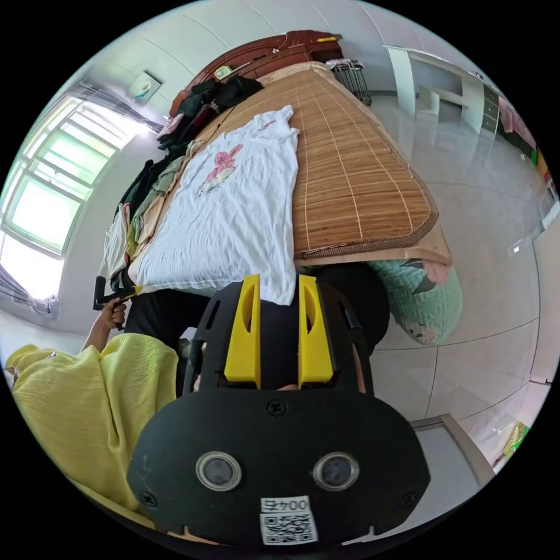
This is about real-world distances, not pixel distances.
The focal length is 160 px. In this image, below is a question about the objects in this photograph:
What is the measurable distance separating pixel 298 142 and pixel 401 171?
0.28m

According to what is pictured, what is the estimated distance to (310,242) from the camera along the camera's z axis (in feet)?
0.70

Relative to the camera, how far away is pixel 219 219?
0.31 meters

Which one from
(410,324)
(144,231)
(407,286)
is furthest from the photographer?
(144,231)

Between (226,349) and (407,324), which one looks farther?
(407,324)

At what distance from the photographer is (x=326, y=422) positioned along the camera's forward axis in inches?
1.57

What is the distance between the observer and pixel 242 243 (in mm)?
252

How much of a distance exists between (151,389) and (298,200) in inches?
14.89

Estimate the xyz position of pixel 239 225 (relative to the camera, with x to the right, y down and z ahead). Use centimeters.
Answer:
(-7.3, -10.1, 26.3)

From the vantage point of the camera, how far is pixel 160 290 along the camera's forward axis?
48.1 cm

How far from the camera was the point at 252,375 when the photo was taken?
0.06 m

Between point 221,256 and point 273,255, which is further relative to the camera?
point 221,256

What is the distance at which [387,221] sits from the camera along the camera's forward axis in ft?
0.56

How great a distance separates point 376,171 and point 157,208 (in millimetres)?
946

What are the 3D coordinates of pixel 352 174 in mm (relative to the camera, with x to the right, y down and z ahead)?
(118, -183, 219)

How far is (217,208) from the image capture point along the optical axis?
0.34m

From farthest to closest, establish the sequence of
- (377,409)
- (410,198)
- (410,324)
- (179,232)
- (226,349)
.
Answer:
(179,232), (410,324), (410,198), (226,349), (377,409)

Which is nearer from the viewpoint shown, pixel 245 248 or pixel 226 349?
pixel 226 349

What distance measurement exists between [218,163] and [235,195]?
0.31 metres

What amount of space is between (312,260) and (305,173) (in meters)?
0.19

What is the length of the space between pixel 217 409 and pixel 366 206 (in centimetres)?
24.5

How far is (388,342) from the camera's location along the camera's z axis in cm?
59.5

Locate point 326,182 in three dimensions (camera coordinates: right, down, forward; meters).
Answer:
(0.075, -0.170, 0.234)
